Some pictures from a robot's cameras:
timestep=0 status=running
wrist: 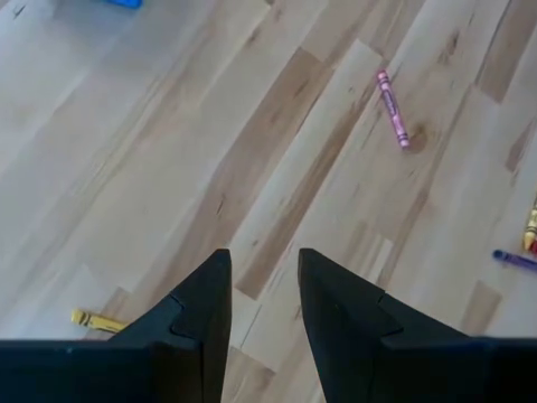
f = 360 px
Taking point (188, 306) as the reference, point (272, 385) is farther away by 224mm.
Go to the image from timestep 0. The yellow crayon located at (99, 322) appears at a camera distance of 259mm.
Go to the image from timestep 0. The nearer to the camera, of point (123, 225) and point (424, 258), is point (123, 225).
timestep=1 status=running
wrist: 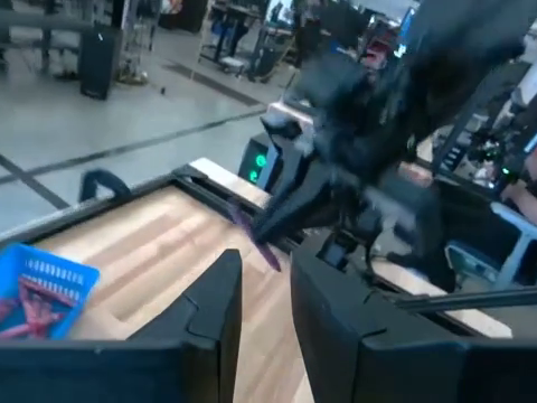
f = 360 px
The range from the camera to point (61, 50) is 3673mm.
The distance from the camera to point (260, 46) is 5747mm.
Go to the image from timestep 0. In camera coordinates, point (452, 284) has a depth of 361mm.
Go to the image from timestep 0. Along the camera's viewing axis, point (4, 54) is 275mm out.
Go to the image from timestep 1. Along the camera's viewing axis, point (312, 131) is 294mm out.
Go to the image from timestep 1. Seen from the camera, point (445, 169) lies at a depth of 1735mm.
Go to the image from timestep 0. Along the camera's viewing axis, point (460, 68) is 416mm out.
